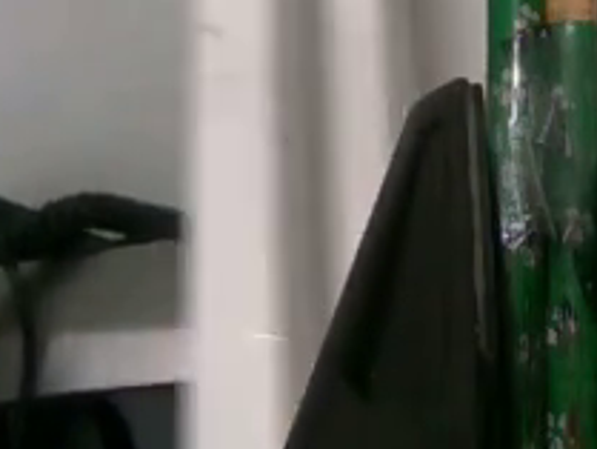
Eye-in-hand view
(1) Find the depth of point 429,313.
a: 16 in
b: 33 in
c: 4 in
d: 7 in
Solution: c
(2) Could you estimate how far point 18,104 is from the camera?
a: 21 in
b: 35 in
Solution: b
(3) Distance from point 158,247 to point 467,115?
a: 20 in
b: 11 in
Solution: a
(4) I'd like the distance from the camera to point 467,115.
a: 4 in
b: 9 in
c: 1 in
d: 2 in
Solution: a
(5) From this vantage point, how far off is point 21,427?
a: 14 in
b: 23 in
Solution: b
